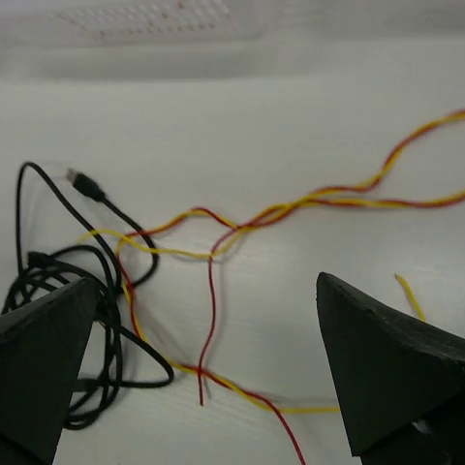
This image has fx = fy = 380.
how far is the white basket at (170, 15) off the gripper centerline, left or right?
Left by 1.4 in.
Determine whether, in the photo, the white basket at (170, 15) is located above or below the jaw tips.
Above.
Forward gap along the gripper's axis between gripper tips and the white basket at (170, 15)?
Around 11.0 in.
